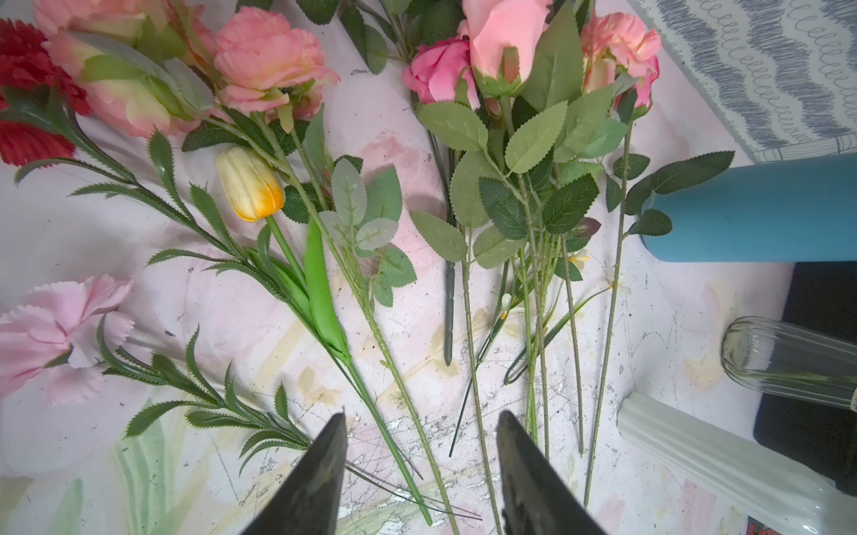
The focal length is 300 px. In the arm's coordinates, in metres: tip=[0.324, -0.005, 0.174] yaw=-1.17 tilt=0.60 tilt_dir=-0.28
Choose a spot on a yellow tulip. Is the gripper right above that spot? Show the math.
Yellow tulip: pixel (251, 186)
Where the gripper would land: (343, 325)
Gap right in the picture ≈ -0.061 m
Gap up in the picture ≈ 0.092 m
Picture right, in the arm's axes = (cos(yaw), sin(yaw)) = (cos(-1.17), sin(-1.17)) = (0.390, -0.921)
Picture up, in the arm's axes = (-sin(yaw), cos(yaw)) = (0.921, 0.390)
Move = gap right × picture right + gap up × picture up = -0.061 × (0.390, -0.921) + 0.092 × (0.921, 0.390) = (0.061, 0.092) m
Goal = tip + move = (0.324, -0.005) + (0.061, 0.092) = (0.385, 0.087) m
Length of the move = √(0.061² + 0.092²) = 0.110 m
Lined up (within 0.02 m)? 0.110 ≥ 0.02, so no
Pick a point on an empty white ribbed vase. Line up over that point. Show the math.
Empty white ribbed vase: pixel (718, 462)
Where the gripper would land: (343, 325)
Gap right in the picture ≈ 0.331 m
Gap up in the picture ≈ -0.132 m
Picture right, in the arm's axes = (cos(yaw), sin(yaw)) = (cos(-1.17), sin(-1.17)) = (0.390, -0.921)
Picture up, in the arm's axes = (-sin(yaw), cos(yaw)) = (0.921, 0.390)
Move = gap right × picture right + gap up × picture up = 0.331 × (0.390, -0.921) + (-0.132) × (0.921, 0.390) = (0.008, -0.356) m
Goal = tip + move = (0.324, -0.005) + (0.008, -0.356) = (0.332, -0.361) m
Length of the move = √(0.008² + (-0.356)²) = 0.356 m
Already lined up (within 0.02 m)? 0.356 ≥ 0.02, so no
